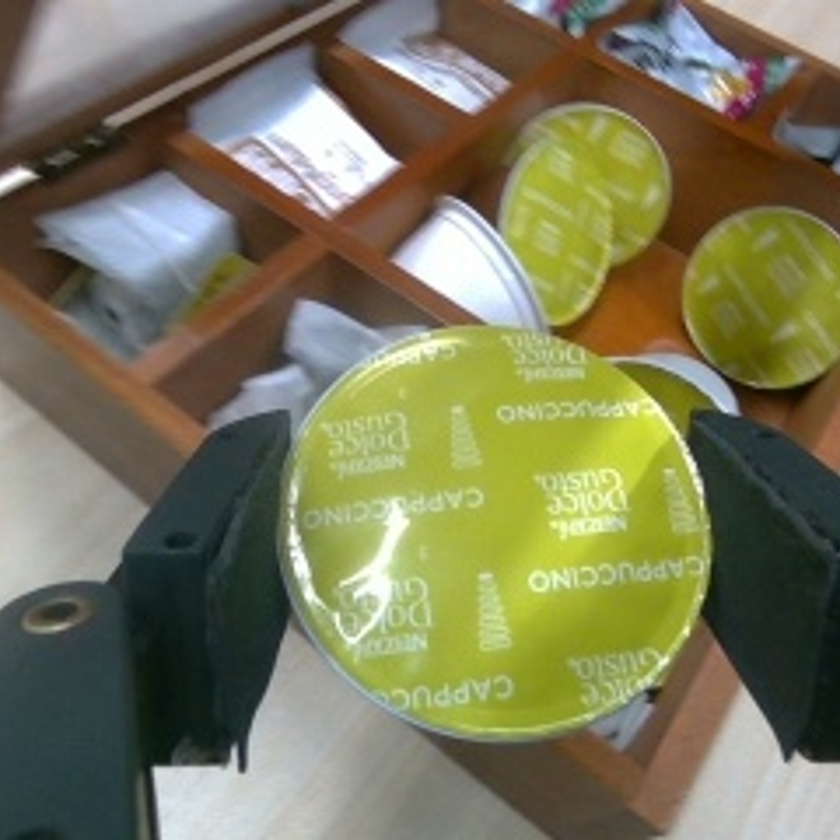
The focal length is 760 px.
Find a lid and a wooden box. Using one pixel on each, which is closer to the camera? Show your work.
Lid: pixel (495, 551), depth: about 7.9 cm
Wooden box: pixel (593, 789), depth: about 13.0 cm
Comparison: 7.9 < 13.0
Closer: lid
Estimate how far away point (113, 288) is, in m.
0.18
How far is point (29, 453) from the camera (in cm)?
20.1
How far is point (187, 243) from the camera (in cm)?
18.8
